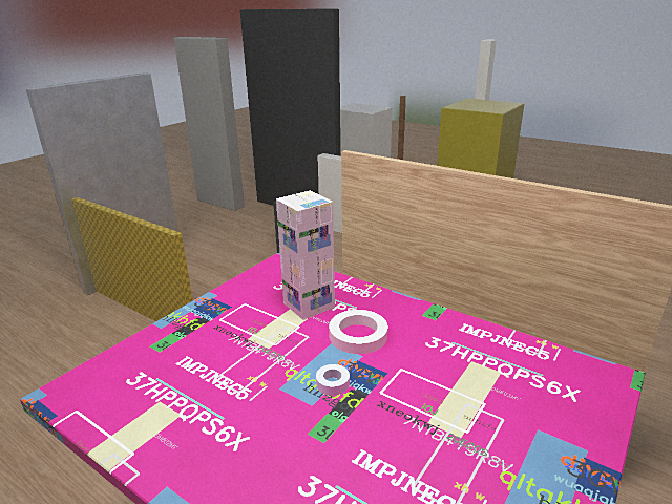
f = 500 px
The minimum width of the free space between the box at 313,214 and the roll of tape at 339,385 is 18 centimeters.
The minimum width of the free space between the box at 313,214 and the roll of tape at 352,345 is 5 centimeters.
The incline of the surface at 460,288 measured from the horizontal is 90°.
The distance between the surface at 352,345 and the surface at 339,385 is 11 centimeters.
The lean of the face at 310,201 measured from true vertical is 89°.
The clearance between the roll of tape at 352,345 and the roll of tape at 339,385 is 6 centimeters.
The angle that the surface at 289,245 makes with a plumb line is 0°.
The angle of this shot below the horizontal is 27°.
